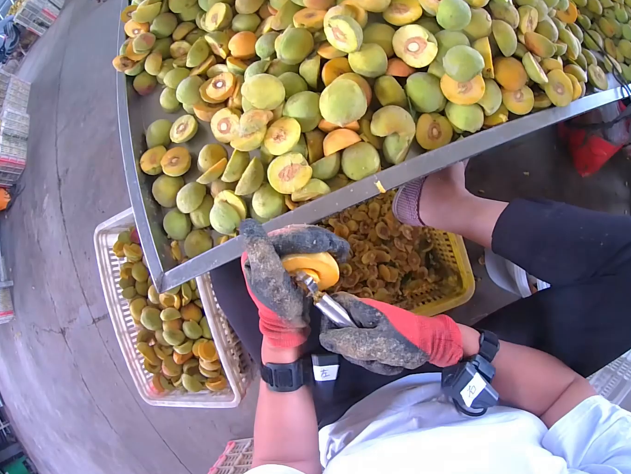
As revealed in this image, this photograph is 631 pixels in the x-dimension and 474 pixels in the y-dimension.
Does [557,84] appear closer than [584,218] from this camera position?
No

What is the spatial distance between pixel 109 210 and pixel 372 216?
104.2 cm

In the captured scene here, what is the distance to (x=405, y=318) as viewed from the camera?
26.8 cm

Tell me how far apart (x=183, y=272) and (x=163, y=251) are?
0.073 m

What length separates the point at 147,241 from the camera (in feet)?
1.331

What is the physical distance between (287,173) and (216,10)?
35.4 centimetres

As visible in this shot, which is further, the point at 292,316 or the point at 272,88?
the point at 272,88

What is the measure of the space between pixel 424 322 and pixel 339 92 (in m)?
0.276

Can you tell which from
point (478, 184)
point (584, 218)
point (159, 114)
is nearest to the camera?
point (584, 218)

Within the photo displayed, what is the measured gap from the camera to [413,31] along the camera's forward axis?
277 mm

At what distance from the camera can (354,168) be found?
364 millimetres

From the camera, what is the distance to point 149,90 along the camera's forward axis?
0.476 meters

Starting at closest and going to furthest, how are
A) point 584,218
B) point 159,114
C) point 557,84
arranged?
point 584,218
point 557,84
point 159,114

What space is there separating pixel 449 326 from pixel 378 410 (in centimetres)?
15.7

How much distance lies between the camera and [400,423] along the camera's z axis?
10.76 inches

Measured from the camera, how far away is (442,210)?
42.0 cm

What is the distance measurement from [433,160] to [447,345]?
0.756 ft

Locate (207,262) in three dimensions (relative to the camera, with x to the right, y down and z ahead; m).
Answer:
(-0.155, 0.035, 0.388)

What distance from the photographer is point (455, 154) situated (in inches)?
13.29

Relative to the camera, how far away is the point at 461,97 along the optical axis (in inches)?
12.35

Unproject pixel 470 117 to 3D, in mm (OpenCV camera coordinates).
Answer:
(214, -167, 330)

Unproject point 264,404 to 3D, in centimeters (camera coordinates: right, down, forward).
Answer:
(-6.2, 19.6, 29.1)
